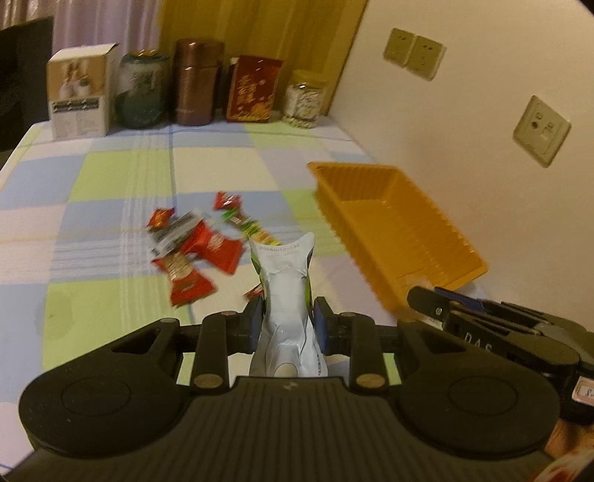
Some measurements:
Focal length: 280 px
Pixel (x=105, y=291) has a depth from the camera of 0.255 meters.
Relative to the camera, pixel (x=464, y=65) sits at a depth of 0.372 meters.
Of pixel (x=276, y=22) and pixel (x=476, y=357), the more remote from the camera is pixel (x=276, y=22).
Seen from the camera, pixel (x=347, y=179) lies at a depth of 0.457 meters.
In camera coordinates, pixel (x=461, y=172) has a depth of 0.436 meters.
